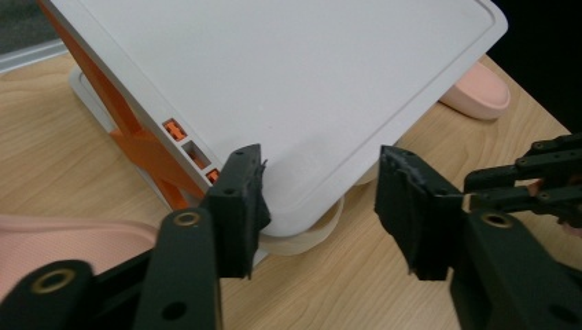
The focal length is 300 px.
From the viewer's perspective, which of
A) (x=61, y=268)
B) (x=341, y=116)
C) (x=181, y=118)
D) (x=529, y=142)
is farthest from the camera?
(x=529, y=142)

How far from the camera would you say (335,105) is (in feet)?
0.462

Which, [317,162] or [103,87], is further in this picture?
[103,87]

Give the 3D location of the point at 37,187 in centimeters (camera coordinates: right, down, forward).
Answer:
(-21.3, 1.9, 24.8)

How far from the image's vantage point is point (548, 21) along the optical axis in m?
0.538

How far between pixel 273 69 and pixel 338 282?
0.699 feet

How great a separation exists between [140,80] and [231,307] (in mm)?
199

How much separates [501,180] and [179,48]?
26.3cm

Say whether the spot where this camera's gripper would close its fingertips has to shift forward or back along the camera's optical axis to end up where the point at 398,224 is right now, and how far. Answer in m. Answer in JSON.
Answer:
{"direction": "back", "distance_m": 0.023}

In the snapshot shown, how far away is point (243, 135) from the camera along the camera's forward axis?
122 mm

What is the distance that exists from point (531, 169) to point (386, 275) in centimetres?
15.6

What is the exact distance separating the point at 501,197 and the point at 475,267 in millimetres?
209

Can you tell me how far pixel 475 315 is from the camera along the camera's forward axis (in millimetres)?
65

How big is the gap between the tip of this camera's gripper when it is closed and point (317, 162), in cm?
1.4

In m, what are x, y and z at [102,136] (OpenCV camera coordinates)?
(-0.178, -0.027, 0.279)

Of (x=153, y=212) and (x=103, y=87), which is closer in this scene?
(x=103, y=87)

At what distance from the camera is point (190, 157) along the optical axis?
0.382 ft

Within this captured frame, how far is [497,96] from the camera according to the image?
410mm

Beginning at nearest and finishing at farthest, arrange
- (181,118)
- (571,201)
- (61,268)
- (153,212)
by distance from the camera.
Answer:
(61,268) → (181,118) → (571,201) → (153,212)

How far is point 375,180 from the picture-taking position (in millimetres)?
335

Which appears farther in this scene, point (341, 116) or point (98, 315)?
point (341, 116)

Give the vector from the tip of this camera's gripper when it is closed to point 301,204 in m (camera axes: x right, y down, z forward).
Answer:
(-0.006, 0.013, 0.003)

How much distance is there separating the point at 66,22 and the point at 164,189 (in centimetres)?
11.4

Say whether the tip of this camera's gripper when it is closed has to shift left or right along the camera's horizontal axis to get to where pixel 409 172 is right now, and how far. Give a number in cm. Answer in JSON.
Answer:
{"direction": "right", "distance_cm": 2.3}

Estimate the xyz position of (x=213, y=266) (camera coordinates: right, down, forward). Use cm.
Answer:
(-1.5, 2.0, 5.8)

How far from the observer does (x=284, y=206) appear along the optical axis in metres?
0.113

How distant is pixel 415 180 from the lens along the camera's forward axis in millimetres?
81
